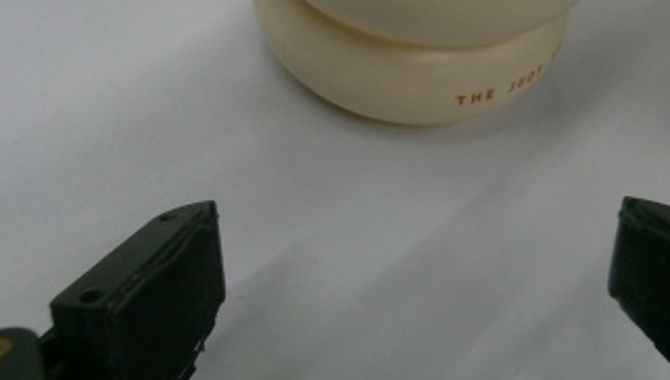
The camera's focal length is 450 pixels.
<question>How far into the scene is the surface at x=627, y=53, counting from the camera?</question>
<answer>~16.7 cm</answer>
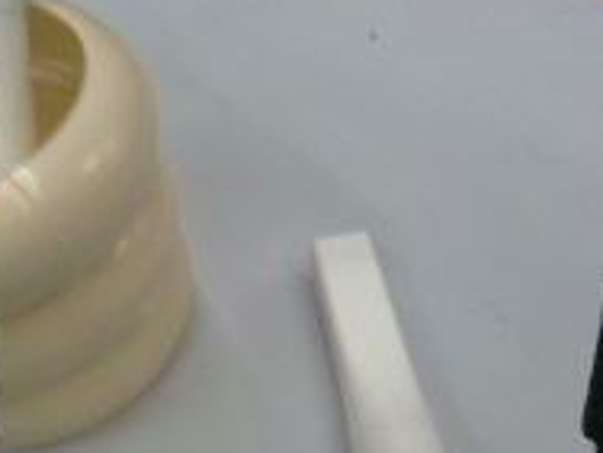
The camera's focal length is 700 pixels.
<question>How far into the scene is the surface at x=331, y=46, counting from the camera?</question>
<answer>~32.2 cm</answer>
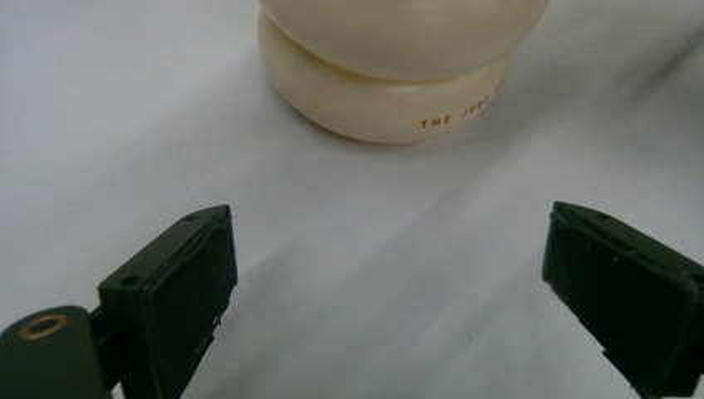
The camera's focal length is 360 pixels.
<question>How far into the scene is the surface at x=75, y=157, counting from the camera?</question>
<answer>~13.5 cm</answer>
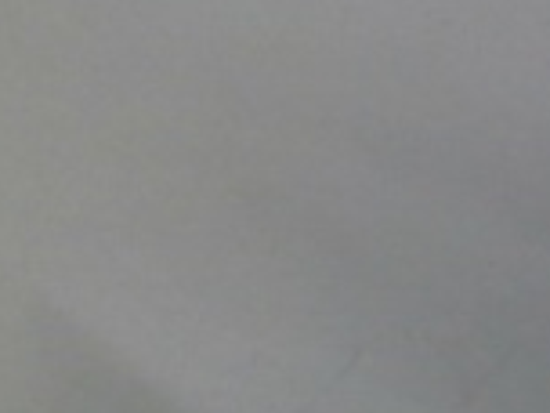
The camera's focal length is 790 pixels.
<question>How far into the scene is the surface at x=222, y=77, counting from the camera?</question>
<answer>~18.5 cm</answer>
